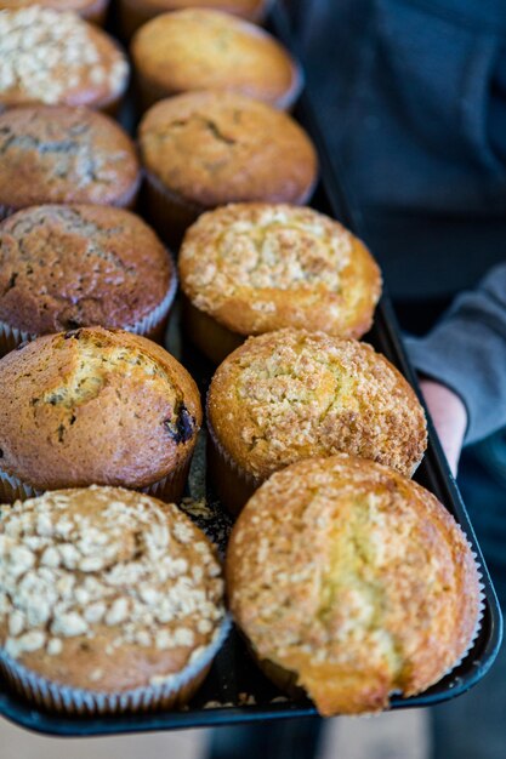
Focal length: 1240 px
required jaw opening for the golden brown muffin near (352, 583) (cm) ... 8.8
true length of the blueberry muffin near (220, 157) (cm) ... 8.2
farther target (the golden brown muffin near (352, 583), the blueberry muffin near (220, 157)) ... blueberry muffin
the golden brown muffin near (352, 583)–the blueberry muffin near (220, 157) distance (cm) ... 25.1
